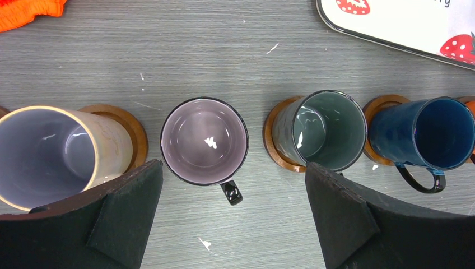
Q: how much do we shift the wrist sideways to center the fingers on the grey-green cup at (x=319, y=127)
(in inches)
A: Right: 4.7 inches
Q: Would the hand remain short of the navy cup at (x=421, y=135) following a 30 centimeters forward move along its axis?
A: No
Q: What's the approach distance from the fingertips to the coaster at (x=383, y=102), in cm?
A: 19.3 centimeters
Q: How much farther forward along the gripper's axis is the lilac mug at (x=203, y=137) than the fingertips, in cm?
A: 12.7 centimeters
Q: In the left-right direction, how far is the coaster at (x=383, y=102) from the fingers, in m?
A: Right: 0.226 meters
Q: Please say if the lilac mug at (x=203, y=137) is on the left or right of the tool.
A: Left
